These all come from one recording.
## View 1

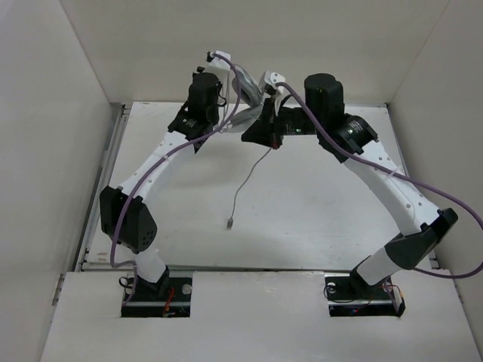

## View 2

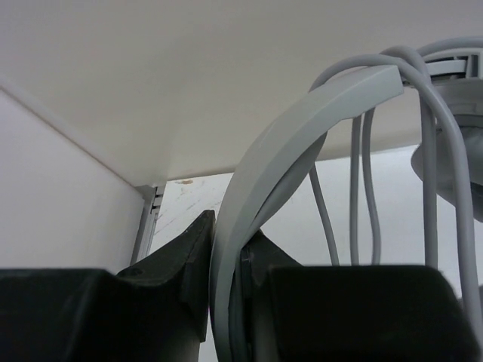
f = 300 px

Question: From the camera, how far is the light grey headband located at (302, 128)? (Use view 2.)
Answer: Roughly 9.3 centimetres.

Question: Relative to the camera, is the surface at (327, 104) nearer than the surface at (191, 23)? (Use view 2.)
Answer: Yes.

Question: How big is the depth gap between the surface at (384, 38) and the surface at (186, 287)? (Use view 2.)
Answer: Roughly 27.7 centimetres.

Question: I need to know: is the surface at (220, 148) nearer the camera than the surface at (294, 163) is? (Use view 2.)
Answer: No.

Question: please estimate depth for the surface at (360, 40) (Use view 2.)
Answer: Roughly 34.7 centimetres.

